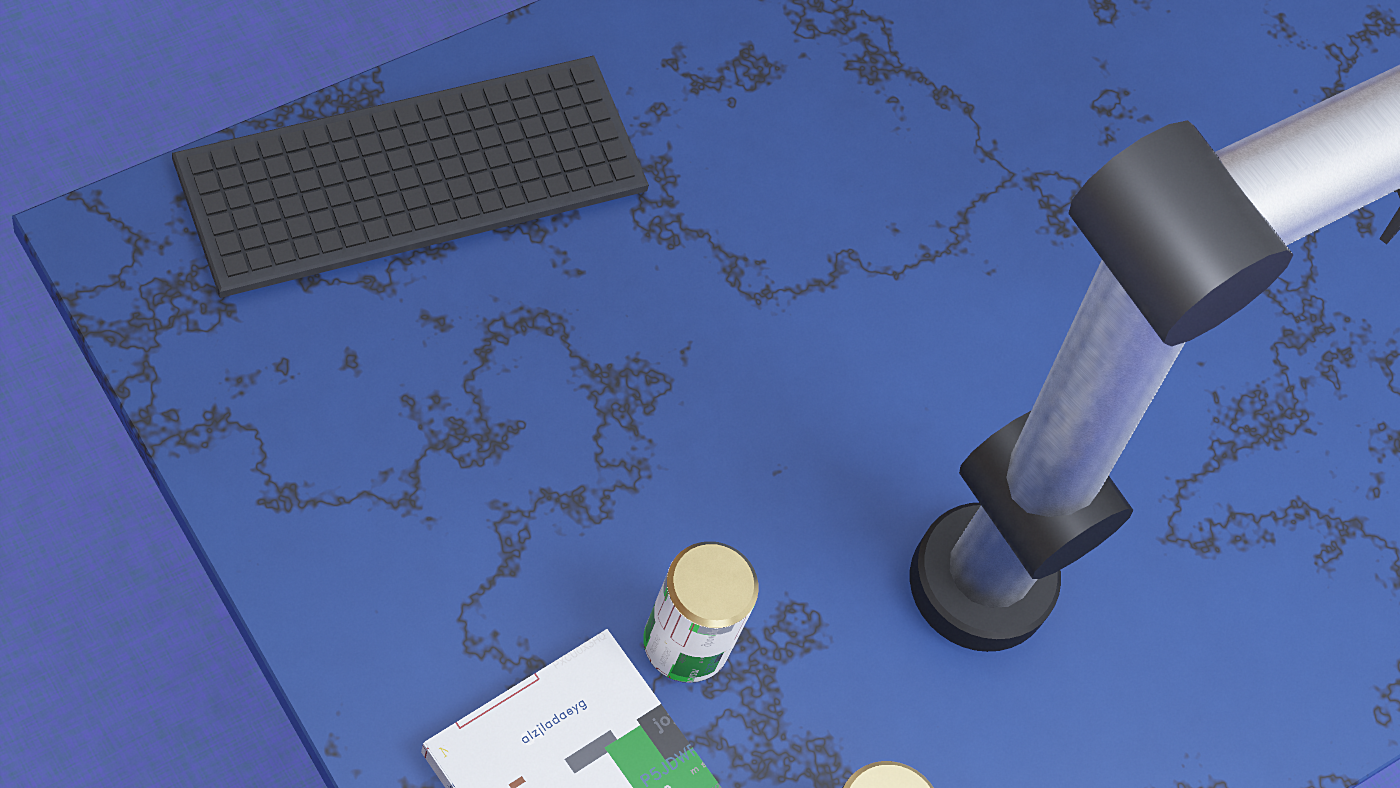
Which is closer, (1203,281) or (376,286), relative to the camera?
(1203,281)

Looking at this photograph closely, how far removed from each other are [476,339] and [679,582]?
1.012 feet

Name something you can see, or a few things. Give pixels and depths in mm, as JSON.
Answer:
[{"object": "keyboard", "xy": [406, 175], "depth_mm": 2019}]

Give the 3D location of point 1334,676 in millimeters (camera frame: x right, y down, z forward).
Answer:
(496, 221, 1980)

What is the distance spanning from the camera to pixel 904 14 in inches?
86.37

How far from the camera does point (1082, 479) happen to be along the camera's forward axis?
5.547 feet

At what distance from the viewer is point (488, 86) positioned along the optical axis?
6.800ft

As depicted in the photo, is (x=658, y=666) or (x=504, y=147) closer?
(x=658, y=666)

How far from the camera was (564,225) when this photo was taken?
2.043 m

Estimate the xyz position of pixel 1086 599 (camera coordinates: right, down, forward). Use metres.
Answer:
(0.301, 0.160, 1.973)

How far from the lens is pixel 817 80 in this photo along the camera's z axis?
84.55 inches

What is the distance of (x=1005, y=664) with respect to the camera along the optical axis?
76.25 inches

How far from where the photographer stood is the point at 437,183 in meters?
2.024

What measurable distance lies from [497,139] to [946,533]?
0.484 m

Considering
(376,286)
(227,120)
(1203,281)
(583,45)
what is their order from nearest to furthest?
(1203,281), (376,286), (583,45), (227,120)

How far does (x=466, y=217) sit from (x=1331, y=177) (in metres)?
0.794

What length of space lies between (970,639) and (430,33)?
4.253 ft

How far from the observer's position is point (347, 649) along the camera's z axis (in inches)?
72.95
